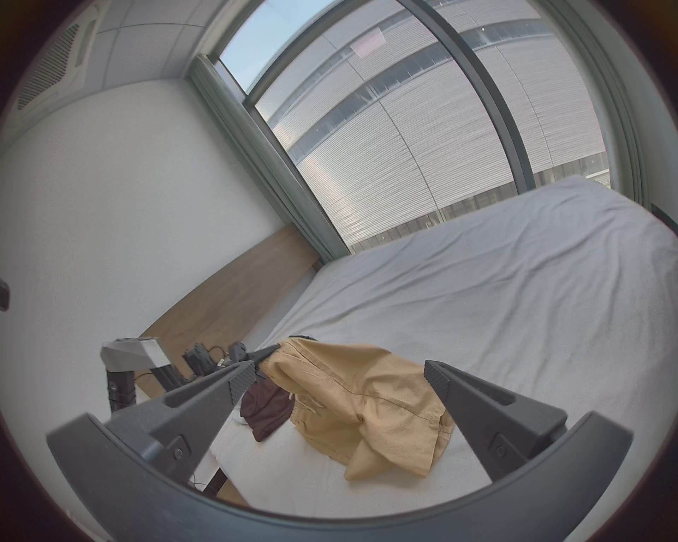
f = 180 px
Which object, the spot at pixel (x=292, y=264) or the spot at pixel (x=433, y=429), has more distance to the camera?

Looks like the spot at pixel (x=292, y=264).

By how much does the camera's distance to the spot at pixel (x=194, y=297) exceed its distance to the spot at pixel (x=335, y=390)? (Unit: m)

0.484 metres farther.

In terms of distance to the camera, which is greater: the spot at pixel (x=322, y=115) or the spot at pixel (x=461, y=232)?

It would be the spot at pixel (x=322, y=115).

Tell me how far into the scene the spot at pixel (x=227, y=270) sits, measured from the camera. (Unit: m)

Close to 1.008 metres.

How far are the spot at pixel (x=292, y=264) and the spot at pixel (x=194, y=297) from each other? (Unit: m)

About 0.728 metres, straight-line.

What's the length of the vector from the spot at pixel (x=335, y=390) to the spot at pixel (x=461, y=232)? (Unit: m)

Just about 0.879 metres.

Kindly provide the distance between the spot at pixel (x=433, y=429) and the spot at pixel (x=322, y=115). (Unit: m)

I'd say 1.645 metres.

